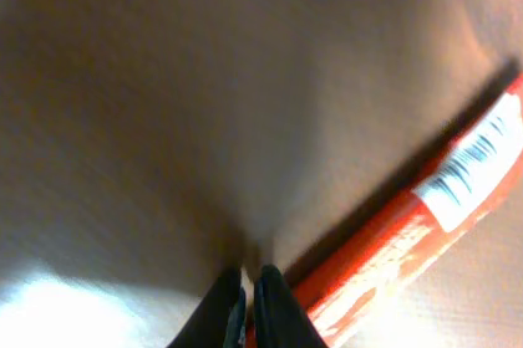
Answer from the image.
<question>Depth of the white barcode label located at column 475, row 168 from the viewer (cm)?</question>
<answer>Roughly 10.3 centimeters.</answer>
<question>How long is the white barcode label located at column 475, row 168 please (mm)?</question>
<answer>around 35 millimeters</answer>
